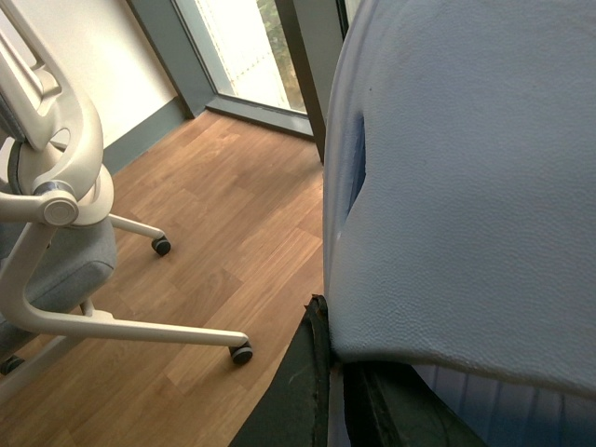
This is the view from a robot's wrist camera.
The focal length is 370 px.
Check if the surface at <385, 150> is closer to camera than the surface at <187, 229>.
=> yes
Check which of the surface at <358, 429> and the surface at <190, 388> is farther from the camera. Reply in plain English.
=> Farther: the surface at <190, 388>
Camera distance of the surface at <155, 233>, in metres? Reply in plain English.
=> Maybe 1.083m.
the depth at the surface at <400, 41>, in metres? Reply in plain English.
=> Its depth is about 0.077m.
